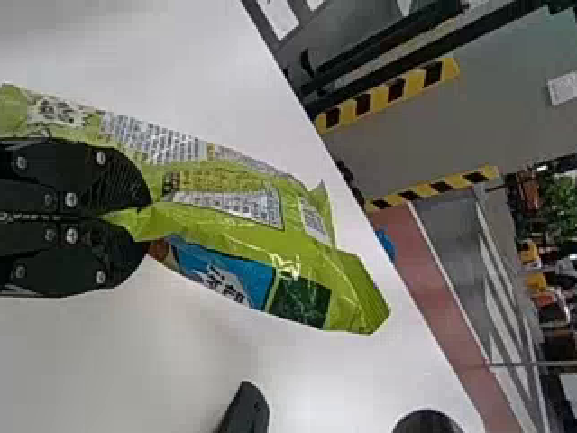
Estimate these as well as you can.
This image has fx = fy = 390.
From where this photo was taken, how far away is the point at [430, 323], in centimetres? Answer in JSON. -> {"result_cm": 315.0}
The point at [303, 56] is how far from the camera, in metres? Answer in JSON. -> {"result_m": 2.455}
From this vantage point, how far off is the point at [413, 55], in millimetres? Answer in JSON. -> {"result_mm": 1222}
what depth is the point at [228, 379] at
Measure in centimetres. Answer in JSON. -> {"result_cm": 34.4}
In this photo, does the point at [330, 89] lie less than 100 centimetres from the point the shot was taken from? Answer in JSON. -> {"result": false}
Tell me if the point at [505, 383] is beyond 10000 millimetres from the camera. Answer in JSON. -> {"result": false}
